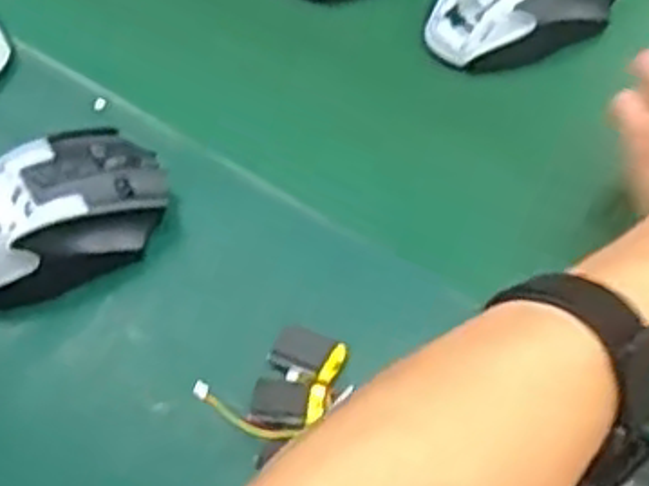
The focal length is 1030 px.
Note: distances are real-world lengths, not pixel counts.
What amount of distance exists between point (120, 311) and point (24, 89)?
0.173 m

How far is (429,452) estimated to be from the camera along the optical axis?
0.266 metres

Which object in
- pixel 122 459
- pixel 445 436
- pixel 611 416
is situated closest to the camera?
pixel 445 436

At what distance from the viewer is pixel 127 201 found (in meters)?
0.507

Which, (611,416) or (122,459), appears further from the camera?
(122,459)

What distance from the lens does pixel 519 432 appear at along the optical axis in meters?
0.288

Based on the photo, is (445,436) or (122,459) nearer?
(445,436)

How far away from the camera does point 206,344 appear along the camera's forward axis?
0.493 metres

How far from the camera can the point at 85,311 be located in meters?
0.495

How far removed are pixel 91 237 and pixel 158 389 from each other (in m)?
0.083

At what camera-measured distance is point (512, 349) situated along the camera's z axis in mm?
296

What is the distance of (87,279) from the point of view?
0.505 metres

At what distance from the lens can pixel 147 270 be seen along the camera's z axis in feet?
1.675

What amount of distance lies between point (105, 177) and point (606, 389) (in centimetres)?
28.4

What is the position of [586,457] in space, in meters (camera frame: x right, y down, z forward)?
(0.081, 0.067, 0.316)

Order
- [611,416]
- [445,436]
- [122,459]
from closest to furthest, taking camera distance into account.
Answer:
1. [445,436]
2. [611,416]
3. [122,459]

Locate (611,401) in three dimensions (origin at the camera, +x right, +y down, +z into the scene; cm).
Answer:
(8.9, 4.9, 31.6)

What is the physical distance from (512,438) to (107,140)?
31.2 centimetres

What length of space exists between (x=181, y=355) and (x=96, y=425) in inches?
2.05

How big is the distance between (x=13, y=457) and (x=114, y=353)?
65 millimetres

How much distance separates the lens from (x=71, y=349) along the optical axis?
485mm

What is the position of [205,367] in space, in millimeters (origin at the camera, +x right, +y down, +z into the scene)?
(-56, 59, 486)

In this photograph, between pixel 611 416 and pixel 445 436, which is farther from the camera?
pixel 611 416
